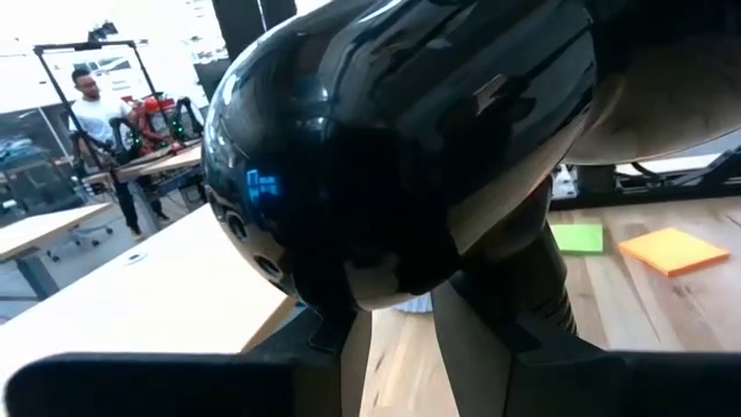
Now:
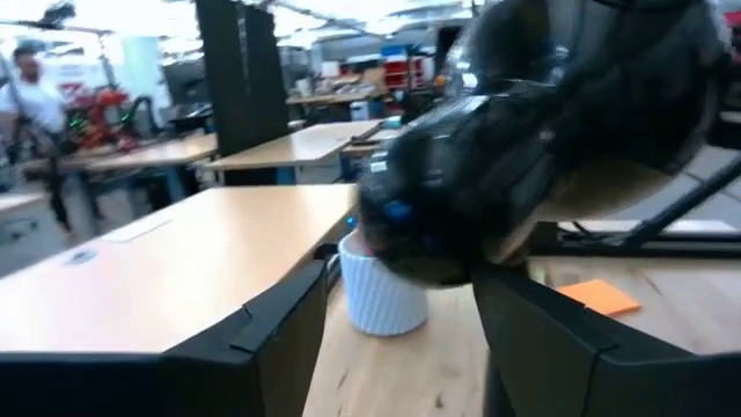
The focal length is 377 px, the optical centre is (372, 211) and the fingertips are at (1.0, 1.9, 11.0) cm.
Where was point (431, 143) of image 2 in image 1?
[315, 49]
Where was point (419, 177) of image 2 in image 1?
[289, 112]
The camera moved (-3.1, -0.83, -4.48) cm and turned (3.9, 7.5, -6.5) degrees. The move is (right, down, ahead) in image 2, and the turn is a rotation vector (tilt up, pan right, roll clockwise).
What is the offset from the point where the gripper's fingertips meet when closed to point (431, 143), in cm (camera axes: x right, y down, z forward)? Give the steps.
In image 1: (315, 49)
Lens distortion: small
Corrected for the turn = (315, 49) rotated by (-3.9, -7.5, 6.5) degrees = (283, 67)
Shift in x = 283 − 431 = -148 px
Pixels from centre = 283 − 372 = -89 px
Depth = (focal length × move right − pixels from centre × move ahead) / shift = (377 × (-3.1) − (-89) × (-4.48)) / (-148) = (-1168.7 − 398.72) / (-148) = -1567.42 / (-148) = 10.6 cm
Right of the camera = (x − centre x) × depth / focal length = (431 − 372) × 10.6 / 377 = 1.7 cm
Down from the camera = (y − centre y) × depth / focal length = (143 − 211) × 10.6 / 377 = -1.9 cm
Offset = (right, down, depth) − fingertips = (1.7, -1.9, 10.6) − (1.0, 1.9, 11.0) = (0.7, -3.8, -0.4) cm
Between the fingers? no
